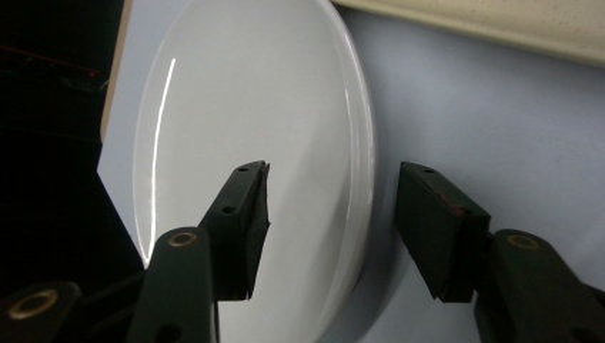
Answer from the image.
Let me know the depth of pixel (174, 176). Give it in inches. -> 8.4
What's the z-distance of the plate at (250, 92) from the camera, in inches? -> 6.4
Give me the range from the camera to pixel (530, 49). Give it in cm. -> 7.8
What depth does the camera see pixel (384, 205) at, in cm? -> 11.5
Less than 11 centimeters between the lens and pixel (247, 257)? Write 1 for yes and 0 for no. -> 1
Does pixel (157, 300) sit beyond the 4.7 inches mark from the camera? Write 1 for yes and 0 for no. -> 0
